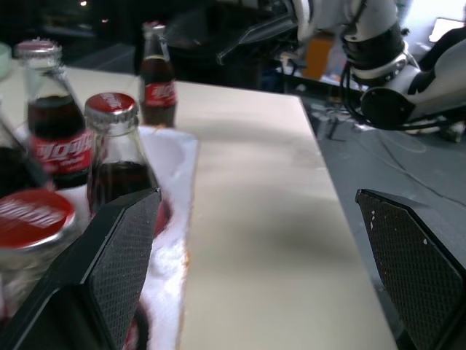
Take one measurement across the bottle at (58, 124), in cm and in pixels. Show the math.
Physical span ≈ 12.1 cm
Edges: (47, 40), (67, 188)
Apparent span = sqrt((67 - 47)^2 + (188 - 40)^2) = 149 px
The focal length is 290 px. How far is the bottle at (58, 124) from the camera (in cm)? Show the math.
Depth = focal length * physical span / apparent span = 290 * 12.1 / 149 = 23.6 cm
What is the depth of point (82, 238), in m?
0.066
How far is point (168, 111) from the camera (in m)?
0.412
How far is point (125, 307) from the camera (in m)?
0.070
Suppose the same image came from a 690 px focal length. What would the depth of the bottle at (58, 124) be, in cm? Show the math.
Depth = focal length * physical span / apparent span = 690 * 12.1 / 149 = 56.0 cm
